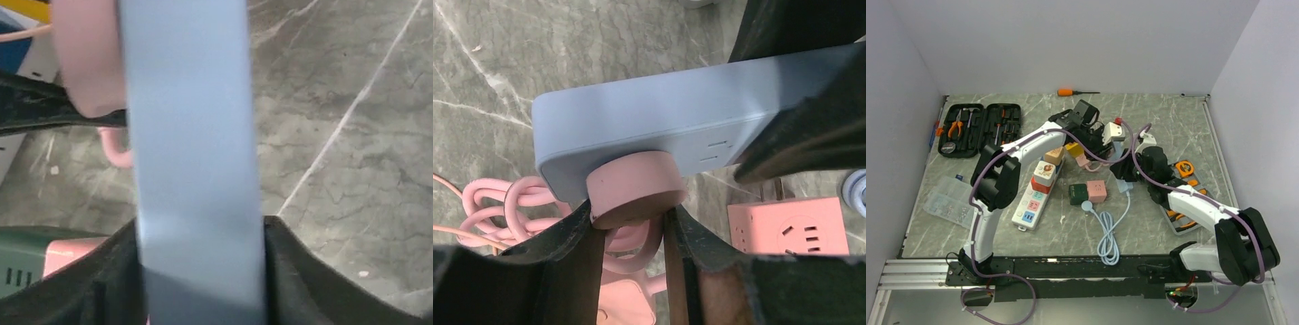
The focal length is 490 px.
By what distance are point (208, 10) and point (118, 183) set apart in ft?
0.658

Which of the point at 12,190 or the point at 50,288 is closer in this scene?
the point at 50,288

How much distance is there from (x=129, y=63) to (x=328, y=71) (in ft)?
0.503

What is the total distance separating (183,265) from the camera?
10.4 cm

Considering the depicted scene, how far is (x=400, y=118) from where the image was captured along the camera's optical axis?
0.216 meters

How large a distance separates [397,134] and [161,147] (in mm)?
147

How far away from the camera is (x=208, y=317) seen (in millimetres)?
104

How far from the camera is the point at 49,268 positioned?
0.714ft

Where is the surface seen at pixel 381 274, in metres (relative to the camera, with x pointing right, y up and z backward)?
(0.073, -0.050, -0.213)

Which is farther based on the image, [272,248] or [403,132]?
[403,132]

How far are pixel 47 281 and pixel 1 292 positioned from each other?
170 mm

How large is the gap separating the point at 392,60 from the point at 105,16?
6.11 inches

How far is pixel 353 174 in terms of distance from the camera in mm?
224

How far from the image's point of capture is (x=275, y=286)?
3.89 inches

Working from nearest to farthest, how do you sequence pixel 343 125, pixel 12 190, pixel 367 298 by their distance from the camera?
pixel 367 298, pixel 343 125, pixel 12 190

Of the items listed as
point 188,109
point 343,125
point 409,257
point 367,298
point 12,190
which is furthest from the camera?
point 12,190

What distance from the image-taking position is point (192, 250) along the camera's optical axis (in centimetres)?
10.4

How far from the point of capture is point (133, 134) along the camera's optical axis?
0.340 feet

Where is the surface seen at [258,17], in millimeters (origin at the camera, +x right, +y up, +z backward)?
(22, 77, -257)

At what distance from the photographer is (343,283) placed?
90 millimetres

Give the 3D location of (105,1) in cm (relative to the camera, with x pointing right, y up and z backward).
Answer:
(-2.5, 3.6, -10.9)

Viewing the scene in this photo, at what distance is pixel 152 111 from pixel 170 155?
10 millimetres

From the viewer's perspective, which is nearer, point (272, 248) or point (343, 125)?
point (272, 248)
